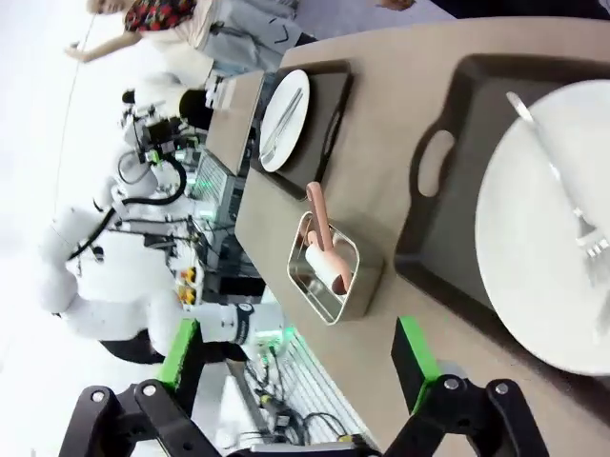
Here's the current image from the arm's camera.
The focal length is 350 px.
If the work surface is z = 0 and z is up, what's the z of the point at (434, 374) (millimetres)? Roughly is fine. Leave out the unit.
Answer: 238
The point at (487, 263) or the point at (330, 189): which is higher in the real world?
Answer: point at (487, 263)
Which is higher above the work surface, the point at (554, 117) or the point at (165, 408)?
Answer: point at (165, 408)
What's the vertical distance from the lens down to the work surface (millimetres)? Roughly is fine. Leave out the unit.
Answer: 336
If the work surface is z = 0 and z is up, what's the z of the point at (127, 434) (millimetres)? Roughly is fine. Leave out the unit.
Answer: 334
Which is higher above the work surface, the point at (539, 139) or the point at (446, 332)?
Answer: point at (539, 139)
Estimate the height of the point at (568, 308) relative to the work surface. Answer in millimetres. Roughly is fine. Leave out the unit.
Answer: 15
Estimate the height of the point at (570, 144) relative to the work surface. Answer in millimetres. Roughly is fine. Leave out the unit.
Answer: 18
